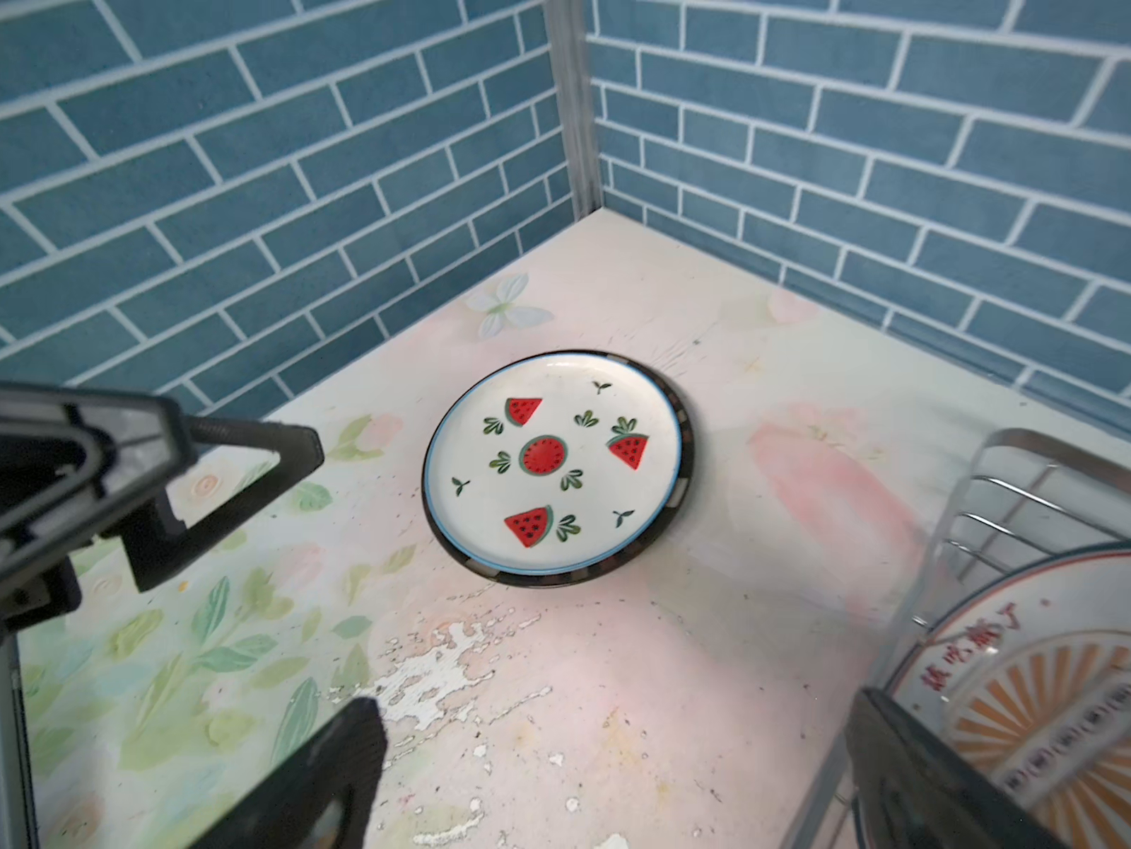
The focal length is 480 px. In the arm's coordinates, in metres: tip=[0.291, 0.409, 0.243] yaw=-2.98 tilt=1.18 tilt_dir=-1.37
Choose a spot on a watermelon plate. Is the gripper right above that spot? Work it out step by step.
Watermelon plate: at (553, 464)
Spot straight below the gripper: (644, 825)
Offset right in the image ≈ -0.062 m
Offset up in the image ≈ 0.225 m
Image right, in the arm's axes = (cos(yaw), sin(yaw)) = (cos(-2.98), sin(-2.98)) = (-0.987, -0.161)
Image up, in the arm's axes = (-sin(yaw), cos(yaw)) = (0.161, -0.987)
Move = offset right × image right + offset up × image up = -0.062 × (-0.987, -0.161) + 0.225 × (0.161, -0.987) = (0.097, -0.212) m
New position = tip + move = (0.291, 0.409) + (0.097, -0.212) = (0.388, 0.197) m
Length of the move = √(0.097² + (-0.212)²) = 0.233 m
Lined up (within 0.02 m)? 0.233 ≥ 0.02, so no
